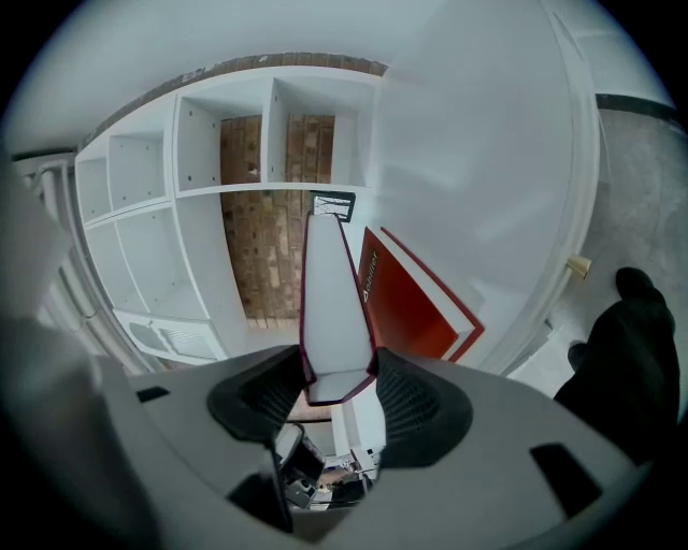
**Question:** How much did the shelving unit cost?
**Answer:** Can't tell from the photo.

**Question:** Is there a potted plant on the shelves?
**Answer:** No.

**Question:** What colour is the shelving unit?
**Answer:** White.

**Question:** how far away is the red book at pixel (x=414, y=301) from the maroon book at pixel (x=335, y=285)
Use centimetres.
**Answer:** 8.6 cm

